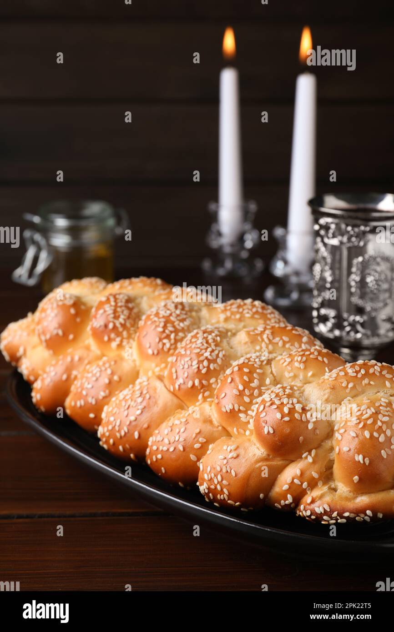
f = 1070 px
- viewer distance to the metal clasp on jar seen at [32, 257]: 94.6 cm.
- the glass jar seen at [70, 242] width: 8.4 cm.
- the metal clasp on jar seen at [32, 257] real width: 2.4 cm.
- the white candle seen at [302, 168] breadth: 1.9 cm.
